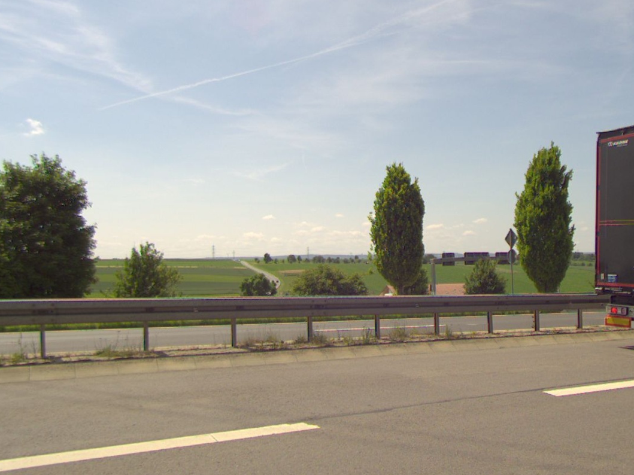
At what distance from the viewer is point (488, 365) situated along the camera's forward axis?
8204 millimetres

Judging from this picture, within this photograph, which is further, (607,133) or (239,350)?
(607,133)

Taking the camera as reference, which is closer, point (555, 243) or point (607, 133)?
point (607, 133)

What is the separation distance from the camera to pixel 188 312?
28.9 ft

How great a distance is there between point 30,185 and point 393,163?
2262 centimetres

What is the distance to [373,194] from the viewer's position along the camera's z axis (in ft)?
101

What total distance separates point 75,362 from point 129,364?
2.09 feet

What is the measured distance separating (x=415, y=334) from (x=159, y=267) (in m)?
32.9

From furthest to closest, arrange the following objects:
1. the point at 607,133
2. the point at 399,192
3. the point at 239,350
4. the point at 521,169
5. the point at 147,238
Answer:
the point at 147,238 > the point at 521,169 > the point at 399,192 > the point at 607,133 > the point at 239,350

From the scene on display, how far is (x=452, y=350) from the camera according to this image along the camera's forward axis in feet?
31.3

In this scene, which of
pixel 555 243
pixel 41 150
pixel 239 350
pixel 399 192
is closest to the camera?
pixel 239 350

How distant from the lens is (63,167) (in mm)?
39688

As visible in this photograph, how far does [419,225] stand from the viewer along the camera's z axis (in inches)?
1214

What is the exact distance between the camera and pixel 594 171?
11.1 m

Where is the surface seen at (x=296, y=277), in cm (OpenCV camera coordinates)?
(-163, 315, 4834)

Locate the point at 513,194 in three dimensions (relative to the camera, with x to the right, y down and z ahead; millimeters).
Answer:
(12030, -2565, 35381)

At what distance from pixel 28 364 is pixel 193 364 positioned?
6.55 ft

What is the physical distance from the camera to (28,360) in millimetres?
7691

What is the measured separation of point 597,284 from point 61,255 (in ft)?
110

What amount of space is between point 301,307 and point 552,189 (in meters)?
28.2

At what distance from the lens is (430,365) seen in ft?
27.0

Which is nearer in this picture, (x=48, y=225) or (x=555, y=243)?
(x=555, y=243)

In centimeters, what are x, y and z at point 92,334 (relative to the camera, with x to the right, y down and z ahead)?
(-489, 205, 1328)
